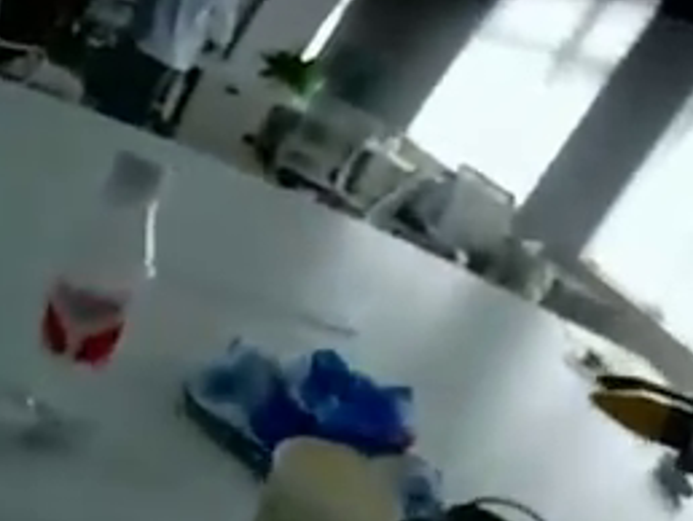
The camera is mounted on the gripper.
### What distance separates the spot at pixel 439,283 from the spot at pixel 390,111?
1. 6.5 feet
2. 29.3 feet
3. 13.8 feet
4. 3.1 feet
3

### I need to know which is nearer the camera, the spot at pixel 436,334 or the spot at pixel 439,283.
1. the spot at pixel 436,334
2. the spot at pixel 439,283
1

### The spot at pixel 457,323 from the spot at pixel 436,334, distance?
1. 4.4 feet
2. 1.0 feet
3. 0.5 feet
4. 2.1 feet
3

### Which one is more in the foreground, the spot at pixel 390,111 or the spot at pixel 573,232?
1. the spot at pixel 573,232
2. the spot at pixel 390,111
1

### please estimate depth for the spot at pixel 235,87
1. 10.4 feet
2. 14.7 feet
3. 20.9 feet
1

### Which one is closer to the lens, the spot at pixel 406,366 or the spot at pixel 457,323, in this image?
1. the spot at pixel 457,323
2. the spot at pixel 406,366
2

